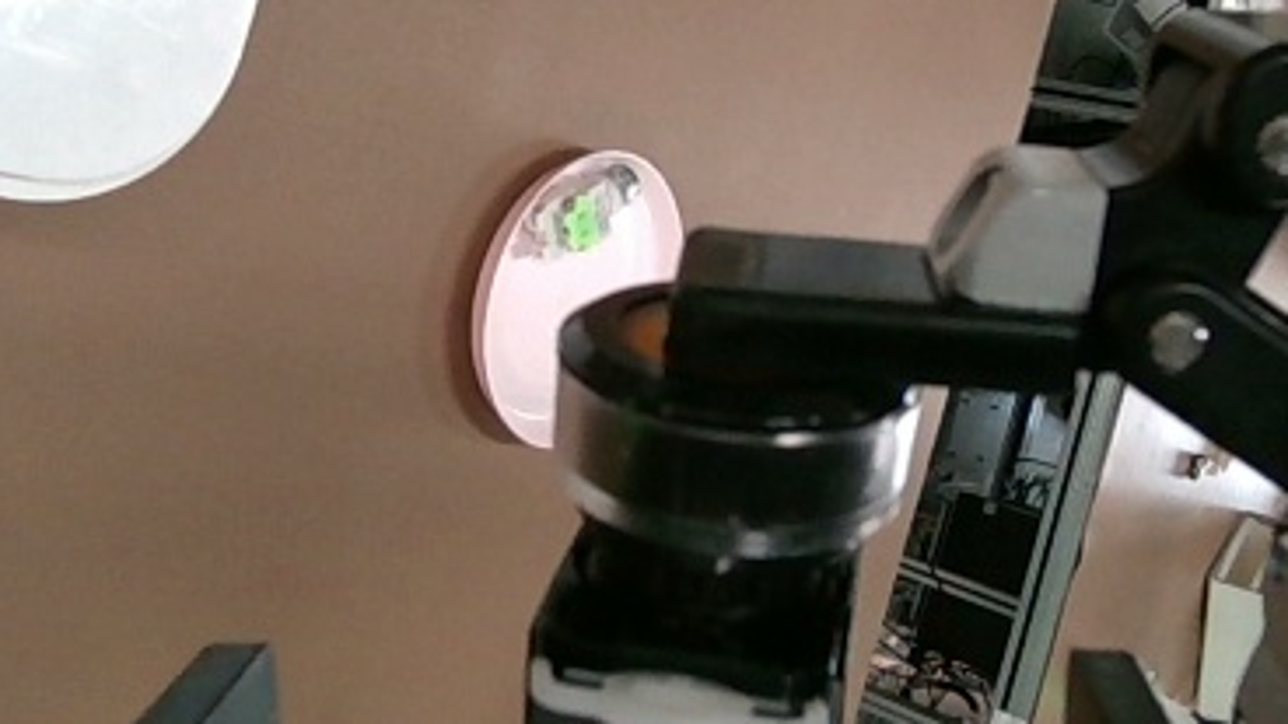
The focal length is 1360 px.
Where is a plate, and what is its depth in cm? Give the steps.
Pixel: (593, 232)
Edge pixels: (484, 390), (649, 164)
Apparent size = sqrt((649 - 484)**2 + (390 - 164)**2) = 280 px
True size ~ 16.7 cm
Depth = focal length * true size / apparent size = 1360 * 16.7 / 280 = 81.1 cm
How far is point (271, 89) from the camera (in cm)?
60.0
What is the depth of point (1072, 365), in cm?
16.0
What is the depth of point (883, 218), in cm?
116.1
